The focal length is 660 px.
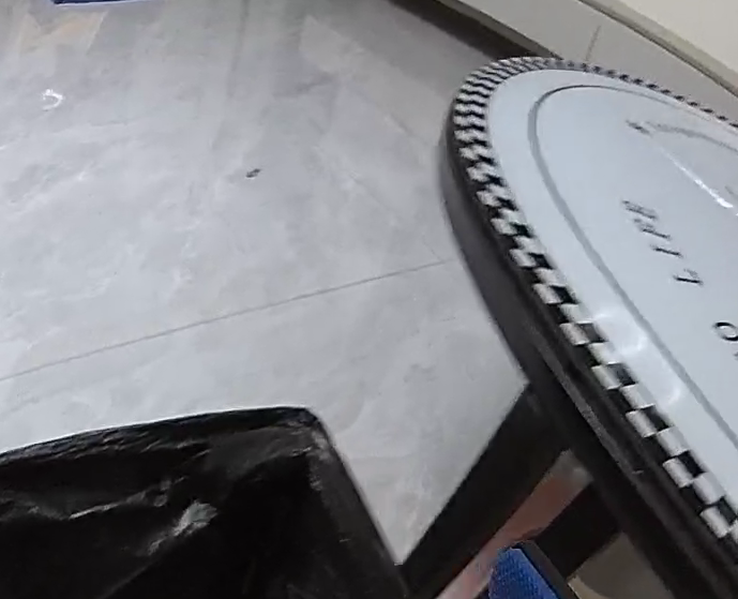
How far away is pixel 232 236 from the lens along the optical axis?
99.5 centimetres

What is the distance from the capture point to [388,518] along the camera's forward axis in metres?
0.689

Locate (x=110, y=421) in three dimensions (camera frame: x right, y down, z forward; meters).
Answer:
(-0.279, 0.131, 0.674)

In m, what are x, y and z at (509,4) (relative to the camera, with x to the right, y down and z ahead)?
(0.472, -0.919, 1.911)

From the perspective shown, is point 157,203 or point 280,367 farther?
point 157,203

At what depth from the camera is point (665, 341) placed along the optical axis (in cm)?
30.0

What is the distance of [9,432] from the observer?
2.043ft

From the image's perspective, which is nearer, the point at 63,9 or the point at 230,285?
the point at 230,285

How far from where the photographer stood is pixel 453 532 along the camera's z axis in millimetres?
355

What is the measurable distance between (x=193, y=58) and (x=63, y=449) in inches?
53.98

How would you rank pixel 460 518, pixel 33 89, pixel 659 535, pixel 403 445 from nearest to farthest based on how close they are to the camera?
pixel 659 535 < pixel 460 518 < pixel 403 445 < pixel 33 89

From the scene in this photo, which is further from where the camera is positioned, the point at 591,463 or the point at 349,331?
the point at 349,331

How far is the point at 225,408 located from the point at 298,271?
11.52 inches

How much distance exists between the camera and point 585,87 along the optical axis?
612 mm

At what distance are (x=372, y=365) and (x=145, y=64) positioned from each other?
1.013 metres

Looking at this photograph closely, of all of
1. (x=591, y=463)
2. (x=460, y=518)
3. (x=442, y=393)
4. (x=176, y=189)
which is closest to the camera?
(x=591, y=463)

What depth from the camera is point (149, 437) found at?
417mm

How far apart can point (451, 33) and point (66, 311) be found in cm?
199.8

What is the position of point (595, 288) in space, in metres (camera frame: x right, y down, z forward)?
(0.112, -0.008, 0.314)

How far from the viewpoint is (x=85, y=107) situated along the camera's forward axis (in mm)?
1221

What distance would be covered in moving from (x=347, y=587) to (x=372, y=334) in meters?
0.556

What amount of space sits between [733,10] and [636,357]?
1.871m

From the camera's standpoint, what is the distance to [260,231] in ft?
3.345
